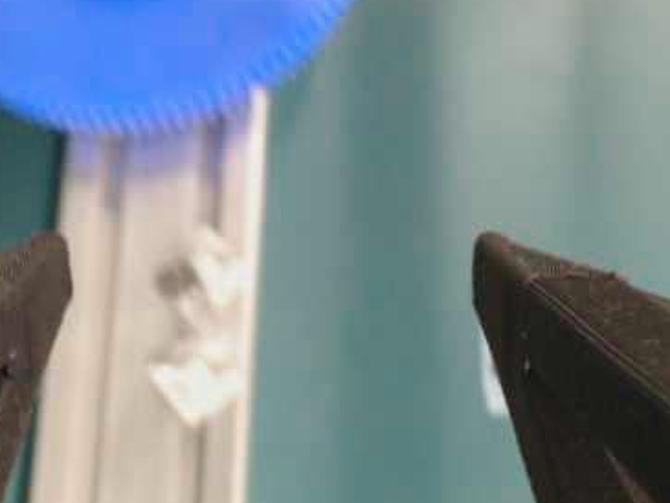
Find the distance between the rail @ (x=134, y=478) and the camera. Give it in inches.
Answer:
14 in.
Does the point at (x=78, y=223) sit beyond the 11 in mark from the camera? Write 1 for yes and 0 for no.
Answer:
1
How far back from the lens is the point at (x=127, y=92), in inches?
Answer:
14 in.
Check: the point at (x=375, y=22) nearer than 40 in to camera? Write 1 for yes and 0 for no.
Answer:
1
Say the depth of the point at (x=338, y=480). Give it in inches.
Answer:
14 in.
